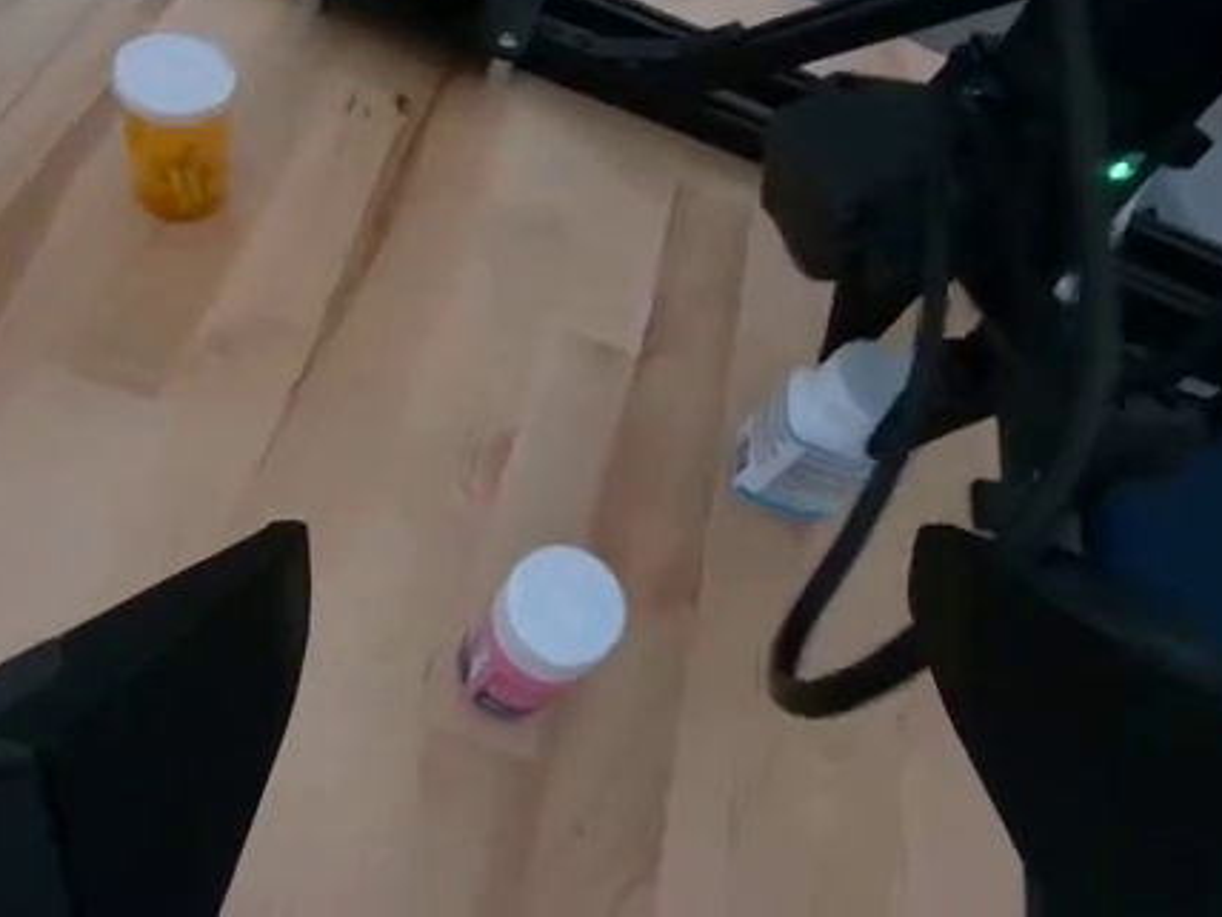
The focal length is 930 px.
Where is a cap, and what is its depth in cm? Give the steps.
Position in the image: (172, 69)
Edge pixels: (112, 78), (235, 78)
Size in pixels = 235 - 112 = 123 px
True size ~ 4.5 cm
Depth = focal length * true size / size in pixels = 930 * 4.5 / 123 = 34.0 cm
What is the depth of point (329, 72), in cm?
47.6
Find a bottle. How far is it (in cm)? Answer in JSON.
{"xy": [800, 447], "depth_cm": 37.2}
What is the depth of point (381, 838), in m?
0.306
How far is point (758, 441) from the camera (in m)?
0.398
